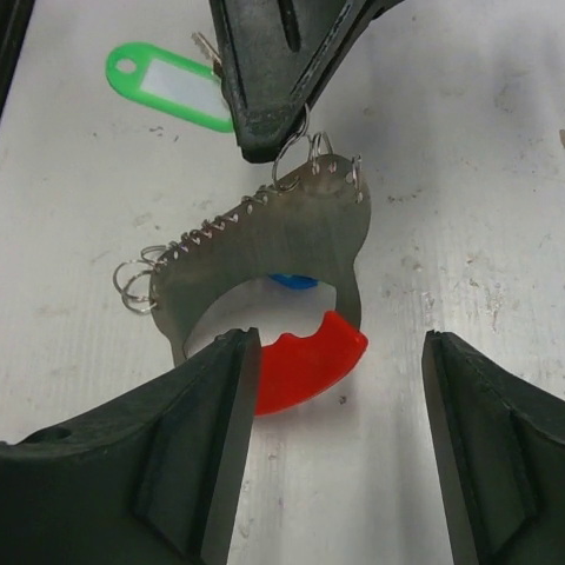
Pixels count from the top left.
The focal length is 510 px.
<question>If objects are stored in an array ordered by image column, with index 0 at the left, which gets the last index: the red curved strap at (310, 361) or the green key tag at (164, 81)? Answer in JSON.</question>
<answer>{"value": "the red curved strap"}</answer>
<question>Looking through the camera, which side of the green key tag at (164, 81) does the red curved strap at (310, 361) not sit on, left or right? Answer in JSON.</question>
<answer>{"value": "left"}</answer>
